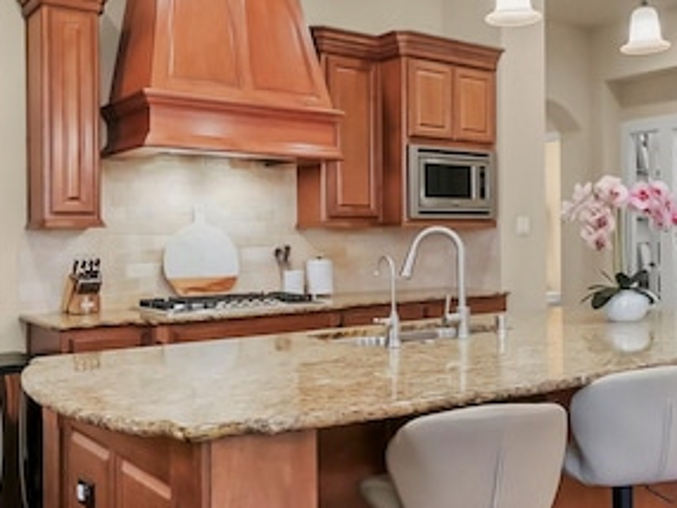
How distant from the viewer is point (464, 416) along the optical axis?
1554 mm

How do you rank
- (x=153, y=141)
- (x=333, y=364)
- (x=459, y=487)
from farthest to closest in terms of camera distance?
(x=153, y=141) → (x=333, y=364) → (x=459, y=487)

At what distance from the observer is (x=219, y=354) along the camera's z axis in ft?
7.63

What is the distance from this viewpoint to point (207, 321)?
12.0 ft

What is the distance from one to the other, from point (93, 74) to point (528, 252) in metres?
2.85

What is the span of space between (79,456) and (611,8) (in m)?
6.68

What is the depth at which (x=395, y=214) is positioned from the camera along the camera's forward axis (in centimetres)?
466

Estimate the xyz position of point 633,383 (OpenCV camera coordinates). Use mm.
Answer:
(707, 309, 1816)

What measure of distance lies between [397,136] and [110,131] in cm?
160

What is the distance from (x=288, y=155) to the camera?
4094 mm

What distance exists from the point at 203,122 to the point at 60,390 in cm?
220

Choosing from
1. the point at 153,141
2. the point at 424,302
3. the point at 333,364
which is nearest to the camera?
the point at 333,364

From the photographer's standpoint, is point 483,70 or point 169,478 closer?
point 169,478

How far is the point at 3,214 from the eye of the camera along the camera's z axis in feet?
12.6

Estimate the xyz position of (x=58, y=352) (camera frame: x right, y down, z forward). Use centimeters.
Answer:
(-116, 41, 344)

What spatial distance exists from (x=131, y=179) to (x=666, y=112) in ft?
17.9

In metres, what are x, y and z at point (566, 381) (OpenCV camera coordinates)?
(0.54, 0.30, 1.82)

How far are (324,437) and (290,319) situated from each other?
1931 mm

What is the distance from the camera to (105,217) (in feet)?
13.6

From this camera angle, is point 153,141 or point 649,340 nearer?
point 649,340

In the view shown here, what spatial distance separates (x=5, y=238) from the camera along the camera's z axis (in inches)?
152

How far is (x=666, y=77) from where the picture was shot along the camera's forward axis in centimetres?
741
